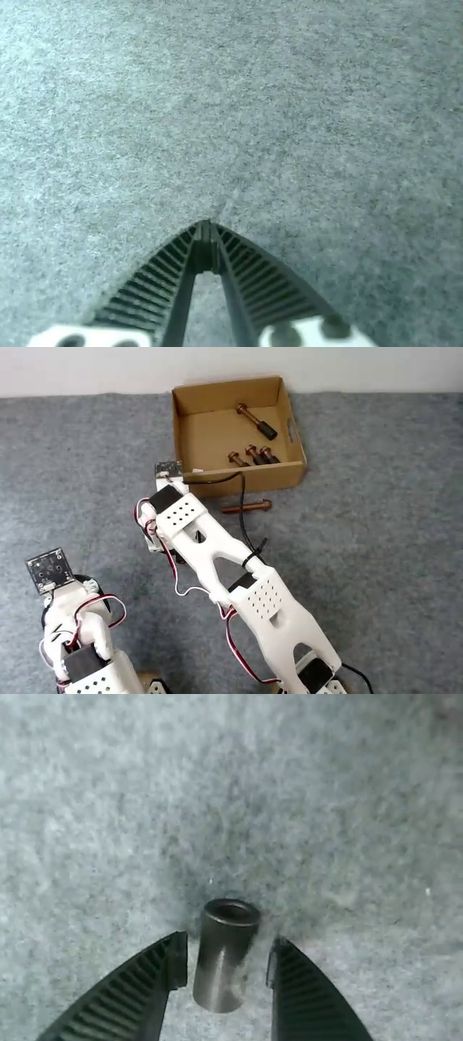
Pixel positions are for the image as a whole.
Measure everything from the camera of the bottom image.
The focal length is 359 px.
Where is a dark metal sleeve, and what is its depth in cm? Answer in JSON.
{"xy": [224, 964], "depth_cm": 11.1}
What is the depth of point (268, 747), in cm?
10.1
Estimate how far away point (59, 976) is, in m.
0.135
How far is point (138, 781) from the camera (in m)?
0.106
